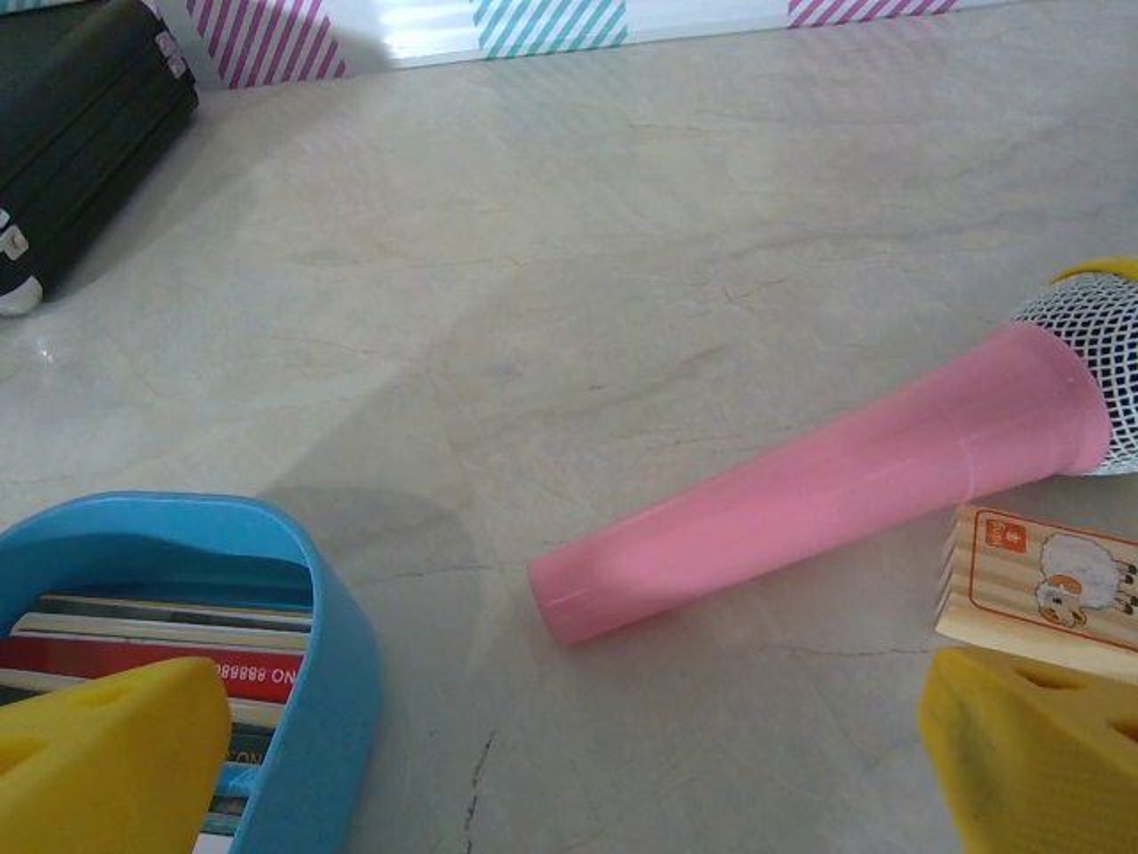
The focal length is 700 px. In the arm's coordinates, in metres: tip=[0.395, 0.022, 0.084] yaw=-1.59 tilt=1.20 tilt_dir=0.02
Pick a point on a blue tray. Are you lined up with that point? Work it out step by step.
Blue tray: at (171, 547)
Going straight down, the gripper lands at: (606, 827)
Gap right in the image ≈ -0.106 m
Gap up in the image ≈ 0.061 m
Image right, in the arm's axes = (cos(yaw), sin(yaw)) = (cos(-1.59), sin(-1.59)) = (-0.019, -1.000)
Image up, in the arm's axes = (-sin(yaw), cos(yaw)) = (1.000, -0.019)
Move = gap right × image right + gap up × image up = -0.106 × (-0.019, -1.000) + 0.061 × (1.000, -0.019) = (0.063, 0.105) m
Target = tip + move = (0.395, 0.022) + (0.063, 0.105) = (0.458, 0.127) m
Distance to move = √(0.063² + 0.105²) = 0.122 m
Lined up (within 0.02 m)? 0.122 ≥ 0.02, so no
